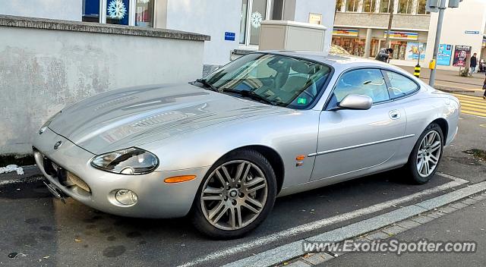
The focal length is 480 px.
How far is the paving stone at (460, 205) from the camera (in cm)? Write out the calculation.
Edge pixels: (452, 207), (469, 204)
True size: about 17.5 cm
Size in pixels = sqrt((469 - 452)^2 + (207 - 204)^2) = 17 px
Distance = focal length * true size / size in pixels = 480 * 17.5 / 17 = 494.1 cm
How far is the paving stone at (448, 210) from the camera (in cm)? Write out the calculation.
Edge pixels: (438, 210), (457, 209)
True size: about 19.2 cm
Size in pixels = sqrt((457 - 438)^2 + (210 - 209)^2) = 19 px
Distance = focal length * true size / size in pixels = 480 * 19.2 / 19 = 485.1 cm
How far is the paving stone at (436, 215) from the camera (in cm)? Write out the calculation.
Edge pixels: (428, 216), (443, 212)
True size: about 15.4 cm
Size in pixels = sqrt((443 - 428)^2 + (216 - 212)^2) = 16 px
Distance = focal length * true size / size in pixels = 480 * 15.4 / 16 = 462.0 cm
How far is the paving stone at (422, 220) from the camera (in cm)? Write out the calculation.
Edge pixels: (413, 219), (432, 220)
True size: about 17.5 cm
Size in pixels = sqrt((432 - 413)^2 + (220 - 219)^2) = 19 px
Distance = focal length * true size / size in pixels = 480 * 17.5 / 19 = 442.1 cm
